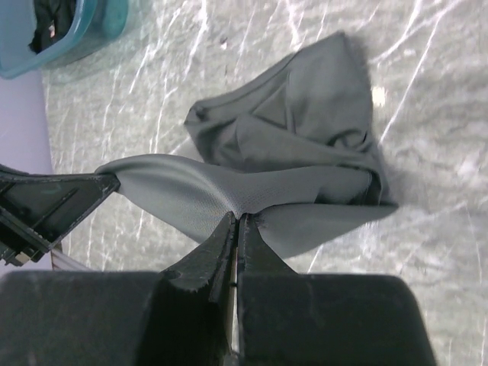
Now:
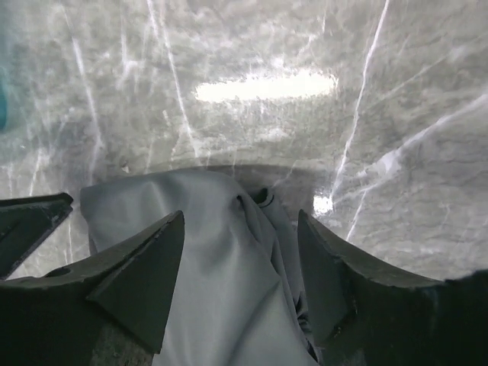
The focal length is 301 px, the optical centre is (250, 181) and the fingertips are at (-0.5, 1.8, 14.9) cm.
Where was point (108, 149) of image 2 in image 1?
[211, 31]
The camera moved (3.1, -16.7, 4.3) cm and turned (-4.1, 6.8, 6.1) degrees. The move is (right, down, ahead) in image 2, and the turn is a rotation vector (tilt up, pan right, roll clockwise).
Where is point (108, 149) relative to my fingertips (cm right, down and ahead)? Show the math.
Match in image 1: (211, 31)
Lens distortion: small
With the camera's turn undone = (211, 31) rotated by (4.1, -6.8, -6.1) degrees = (153, 6)
Disparity in y = 6 - 149 = -143 px
Pixels from centre = 6 - 181 = -175 px
Depth = (focal length · move down - pixels from centre · move ahead) / disparity = (301 · (-16.7) - (-175) · 4.3) / (-143) = (-5026.7 - (-752.5)) / (-143) = -4274.2 / (-143) = 29.9 cm
Right of the camera = (x - centre x) · depth / focal length = (108 - 250) · 29.9 / 301 = -14.1 cm
Down from the camera = (y - centre y) · depth / focal length = (149 - 181) · 29.9 / 301 = -3.2 cm
From the fingertips = (right, down, depth) - fingertips = (-14.1, -3.2, 29.9) - (-0.5, 1.8, 14.9) = (-13.6, -5.0, 15.0) cm
Would closing now pinch that exact spot? no
